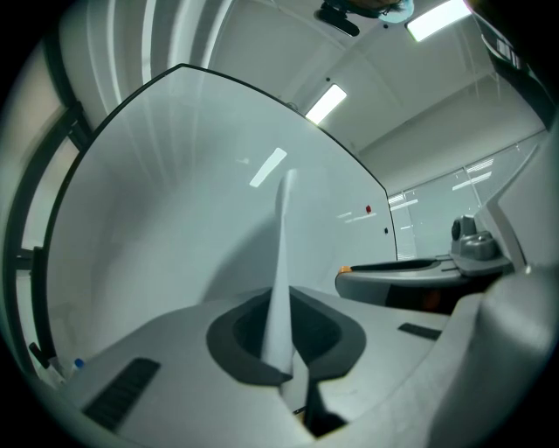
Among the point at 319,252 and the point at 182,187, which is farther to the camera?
the point at 319,252

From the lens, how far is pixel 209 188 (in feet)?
0.61

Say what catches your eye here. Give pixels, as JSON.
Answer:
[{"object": "paper", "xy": [282, 262]}]

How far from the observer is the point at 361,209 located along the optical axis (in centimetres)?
43.6

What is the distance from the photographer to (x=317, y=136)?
41.0 cm

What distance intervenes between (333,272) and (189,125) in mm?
430

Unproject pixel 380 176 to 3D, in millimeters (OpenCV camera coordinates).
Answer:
(1855, -873, 2043)

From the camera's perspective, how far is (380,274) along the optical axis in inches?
3.21

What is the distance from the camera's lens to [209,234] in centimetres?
17.3

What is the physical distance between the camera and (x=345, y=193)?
0.40m

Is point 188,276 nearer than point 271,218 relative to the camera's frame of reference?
Yes

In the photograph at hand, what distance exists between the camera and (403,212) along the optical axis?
1650 mm

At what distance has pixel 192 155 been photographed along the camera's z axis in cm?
18.2

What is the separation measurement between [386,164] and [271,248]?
9.356 ft

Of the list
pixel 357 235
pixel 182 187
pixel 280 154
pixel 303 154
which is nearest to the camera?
pixel 182 187

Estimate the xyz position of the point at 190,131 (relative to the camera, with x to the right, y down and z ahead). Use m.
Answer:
(-0.166, -0.169, 0.186)

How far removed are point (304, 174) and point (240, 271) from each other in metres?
0.26

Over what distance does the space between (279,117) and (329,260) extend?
0.41m
